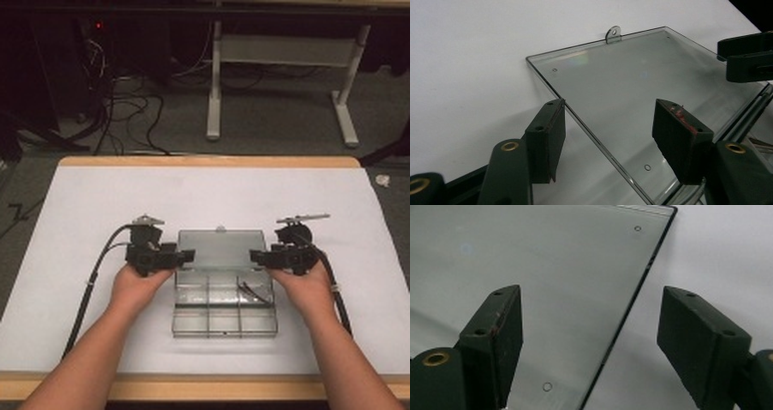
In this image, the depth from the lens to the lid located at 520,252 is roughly 15.8 cm.
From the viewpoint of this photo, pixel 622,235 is 14.9 cm away.
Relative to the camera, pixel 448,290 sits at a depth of 15.9 cm.
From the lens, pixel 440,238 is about 17.4 cm away.
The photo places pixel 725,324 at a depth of 7.2 cm.
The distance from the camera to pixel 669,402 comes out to 11.9 cm.
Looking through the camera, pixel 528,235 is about 16.1 cm away.
